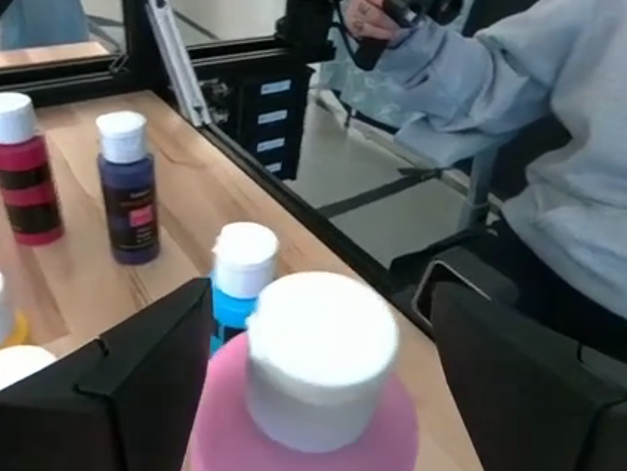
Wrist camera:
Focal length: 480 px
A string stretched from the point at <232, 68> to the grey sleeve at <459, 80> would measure 28.1 centimeters.
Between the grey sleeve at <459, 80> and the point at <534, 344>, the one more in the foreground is the point at <534, 344>.
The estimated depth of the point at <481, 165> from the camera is 80.1 centimeters.
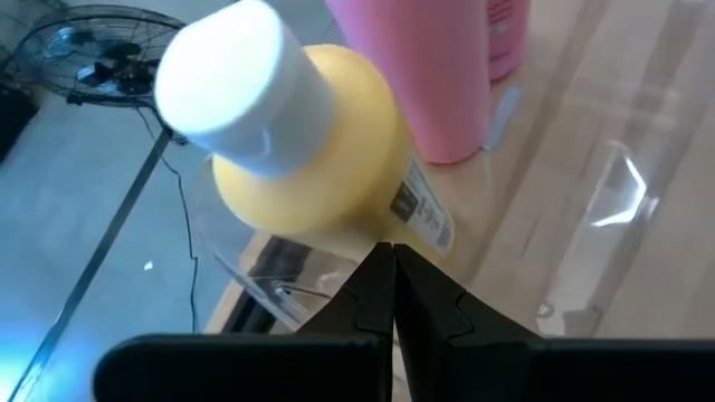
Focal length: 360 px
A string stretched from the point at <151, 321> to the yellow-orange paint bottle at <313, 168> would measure 150.5 centimeters.
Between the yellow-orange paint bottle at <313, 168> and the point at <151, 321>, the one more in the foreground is the yellow-orange paint bottle at <313, 168>.
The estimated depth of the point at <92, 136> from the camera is 169.0 centimeters.
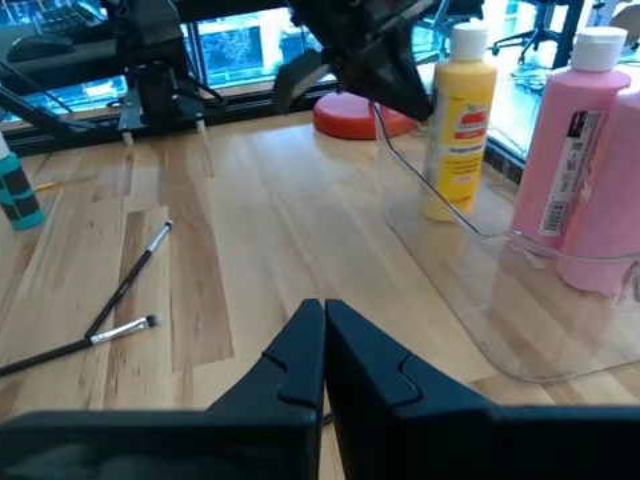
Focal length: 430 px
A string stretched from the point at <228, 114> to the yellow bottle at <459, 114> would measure 40.4 centimeters.
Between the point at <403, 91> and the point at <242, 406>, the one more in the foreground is the point at <242, 406>.
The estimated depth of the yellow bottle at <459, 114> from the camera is 35.4 centimeters.
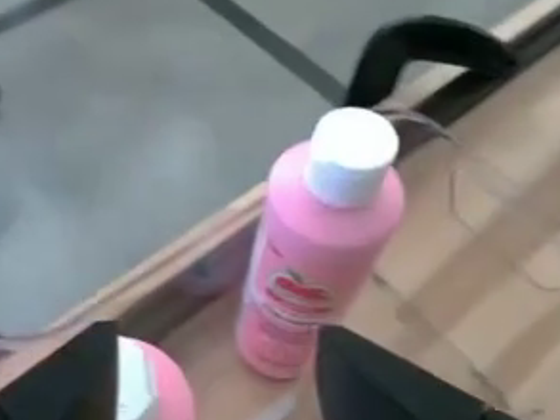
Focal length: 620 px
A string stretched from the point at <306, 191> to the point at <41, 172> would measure 129.6 centimeters.
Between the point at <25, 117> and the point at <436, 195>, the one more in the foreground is the point at <436, 195>.
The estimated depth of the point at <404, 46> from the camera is 45.4 centimeters.
